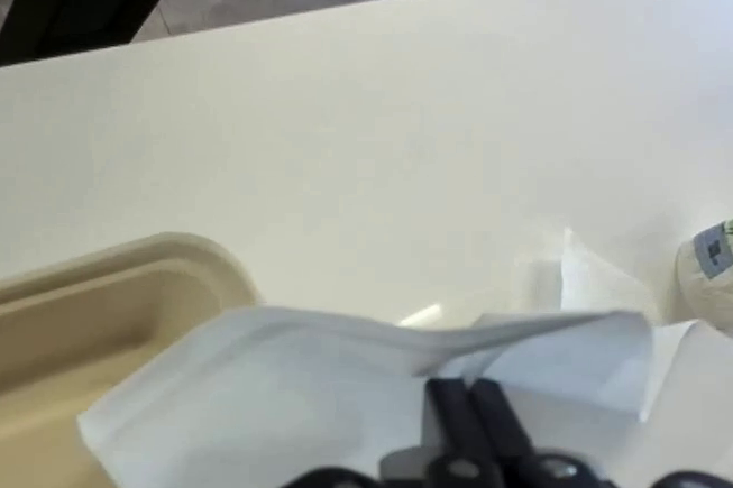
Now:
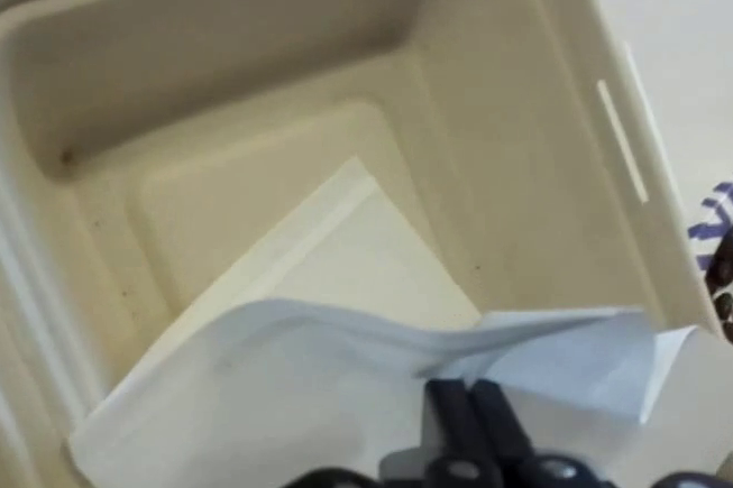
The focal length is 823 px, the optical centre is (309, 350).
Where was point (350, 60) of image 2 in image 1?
[106, 355]
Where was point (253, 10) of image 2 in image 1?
[12, 338]
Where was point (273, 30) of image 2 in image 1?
[33, 346]
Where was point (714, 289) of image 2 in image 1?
out of view
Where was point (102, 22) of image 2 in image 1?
out of view
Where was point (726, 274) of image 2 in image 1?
out of view
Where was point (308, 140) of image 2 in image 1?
[67, 419]
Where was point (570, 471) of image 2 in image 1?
on the gripper
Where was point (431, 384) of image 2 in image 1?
on the gripper
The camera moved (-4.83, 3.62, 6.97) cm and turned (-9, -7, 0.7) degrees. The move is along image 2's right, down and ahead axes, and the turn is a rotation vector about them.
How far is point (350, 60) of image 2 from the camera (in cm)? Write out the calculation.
Same point in image 1: (106, 355)
Lens distortion: small
Without the rotation = (106, 355) rotated by (9, 7, -0.7) degrees = (208, 228)
Parallax in y = 228 - 60 = 168 px
Pixels from centre = 228 - 350 = -122 px
Depth = (focal length * move down - pixels from centre * move ahead) / parallax = (823 * 3.62 - (-122) * 6.97) / 168 = (2979.26 - (-850.34)) / 168 = 3829.6 / 168 = 22.8 cm
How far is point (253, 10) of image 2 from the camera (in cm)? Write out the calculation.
Same point in image 1: (12, 338)
Lens distortion: small
Without the rotation = (12, 338) rotated by (9, 7, -0.7) degrees = (117, 213)
Parallax in y = 213 - 10 = 203 px
Pixels from centre = 213 - 350 = -137 px
Depth = (focal length * move down - pixels from centre * move ahead) / parallax = (823 * 3.62 - (-137) * 6.97) / 203 = (2979.26 - (-954.89)) / 203 = 3934.15 / 203 = 19.4 cm
